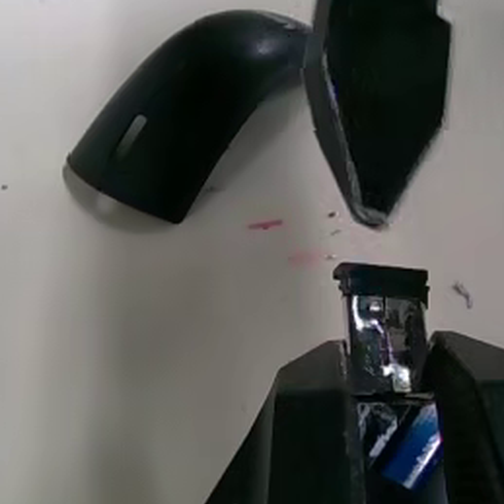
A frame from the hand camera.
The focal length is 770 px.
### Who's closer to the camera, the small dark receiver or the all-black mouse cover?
small dark receiver

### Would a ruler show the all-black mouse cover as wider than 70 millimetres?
Nope

